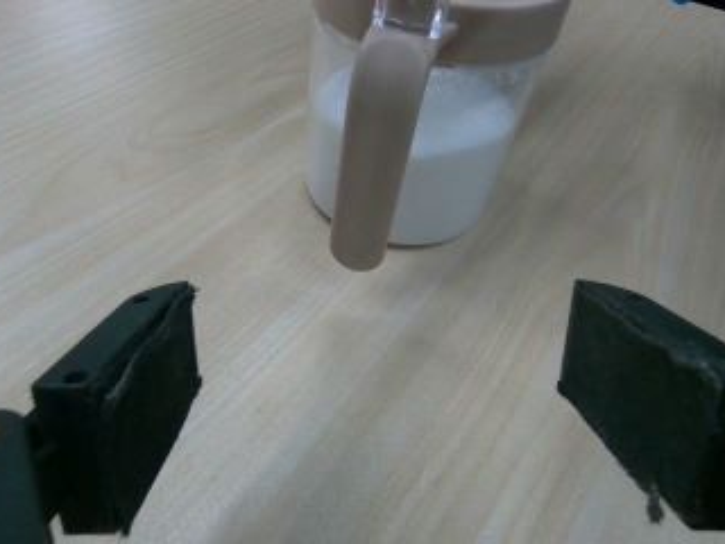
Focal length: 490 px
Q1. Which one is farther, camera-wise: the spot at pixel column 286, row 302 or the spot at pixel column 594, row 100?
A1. The spot at pixel column 594, row 100

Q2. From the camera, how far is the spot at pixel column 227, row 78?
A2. 10.4 inches

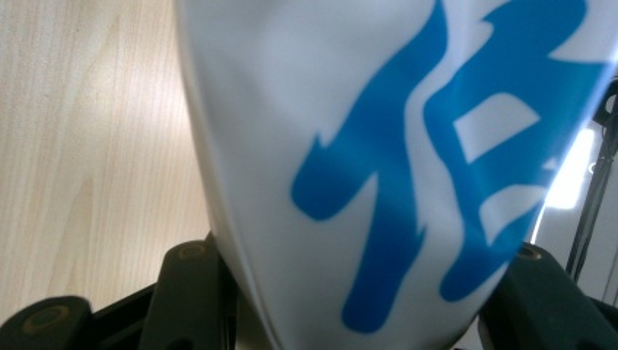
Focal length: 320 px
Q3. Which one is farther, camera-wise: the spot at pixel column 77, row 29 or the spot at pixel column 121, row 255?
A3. The spot at pixel column 121, row 255

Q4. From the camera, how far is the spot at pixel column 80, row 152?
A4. 5.8 inches

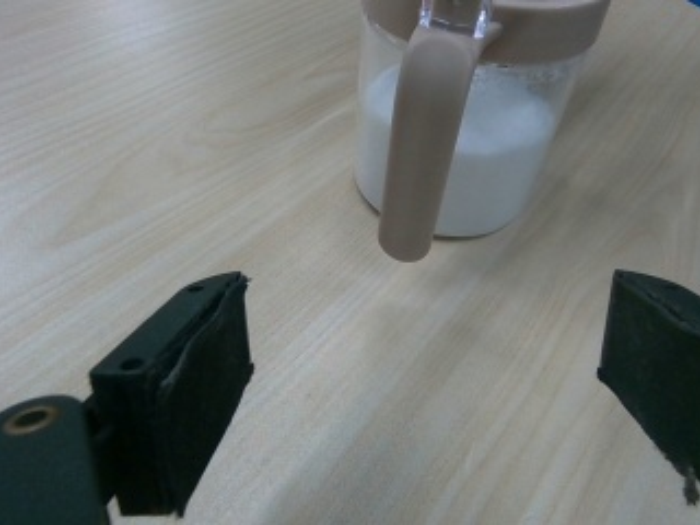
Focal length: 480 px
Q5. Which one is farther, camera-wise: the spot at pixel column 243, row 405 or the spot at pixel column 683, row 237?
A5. The spot at pixel column 683, row 237

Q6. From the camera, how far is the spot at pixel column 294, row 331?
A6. 6.3 inches

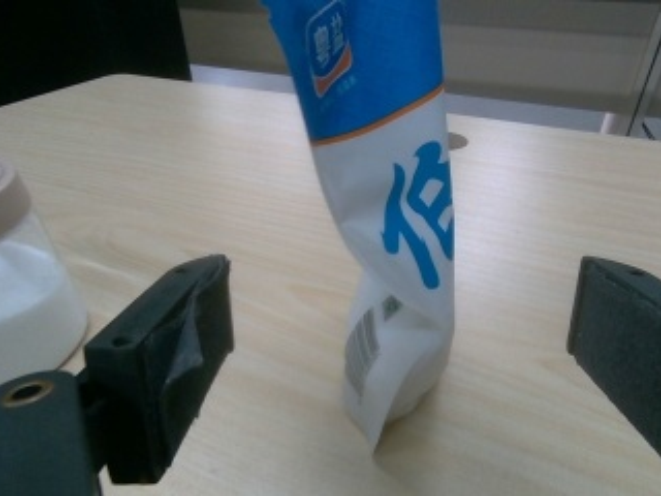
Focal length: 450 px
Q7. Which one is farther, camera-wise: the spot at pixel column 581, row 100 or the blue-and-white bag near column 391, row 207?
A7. The spot at pixel column 581, row 100

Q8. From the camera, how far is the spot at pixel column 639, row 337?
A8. 2.9 inches

